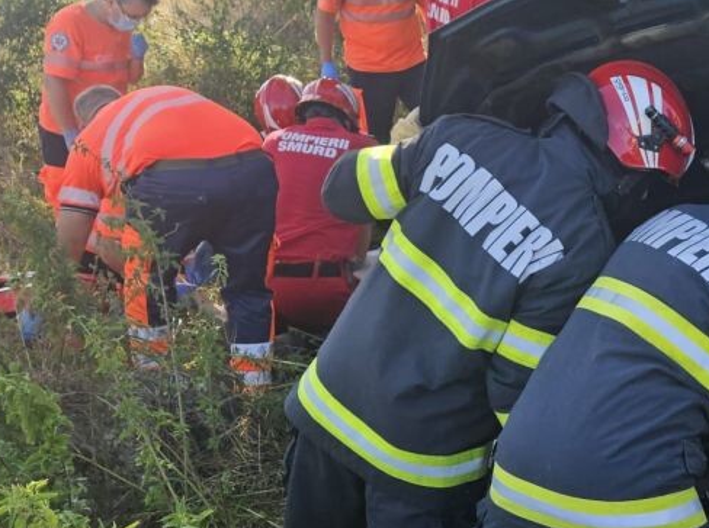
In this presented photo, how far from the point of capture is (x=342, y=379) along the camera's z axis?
288 centimetres

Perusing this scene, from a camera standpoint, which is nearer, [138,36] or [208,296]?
[208,296]

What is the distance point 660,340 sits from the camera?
2.38 metres

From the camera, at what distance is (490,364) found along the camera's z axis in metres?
2.74

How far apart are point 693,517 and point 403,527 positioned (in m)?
0.80

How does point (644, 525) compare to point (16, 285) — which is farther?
point (16, 285)

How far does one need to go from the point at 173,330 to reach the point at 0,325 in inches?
27.5

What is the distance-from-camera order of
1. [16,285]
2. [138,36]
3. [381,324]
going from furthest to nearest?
[138,36] → [16,285] → [381,324]

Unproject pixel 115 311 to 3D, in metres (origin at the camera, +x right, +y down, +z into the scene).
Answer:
(-0.84, 0.17, 4.03)

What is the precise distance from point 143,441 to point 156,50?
668cm

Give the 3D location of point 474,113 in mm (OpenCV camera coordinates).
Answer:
(335, -420, 3149)

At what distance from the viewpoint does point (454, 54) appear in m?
2.99

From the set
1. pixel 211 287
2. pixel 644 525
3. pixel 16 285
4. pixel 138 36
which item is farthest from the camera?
pixel 138 36

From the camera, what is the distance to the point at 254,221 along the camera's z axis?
14.4ft

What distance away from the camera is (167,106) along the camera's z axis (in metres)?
4.31

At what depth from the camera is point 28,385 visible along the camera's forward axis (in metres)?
2.76

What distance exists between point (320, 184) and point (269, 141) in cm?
36

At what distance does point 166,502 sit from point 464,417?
33.8 inches

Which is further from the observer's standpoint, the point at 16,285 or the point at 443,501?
the point at 16,285

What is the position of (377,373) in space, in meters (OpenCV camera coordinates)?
(0.06, 0.27, 2.79)

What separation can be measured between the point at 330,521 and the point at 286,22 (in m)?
7.09

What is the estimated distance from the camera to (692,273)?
94.9 inches

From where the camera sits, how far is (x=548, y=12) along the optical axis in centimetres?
285
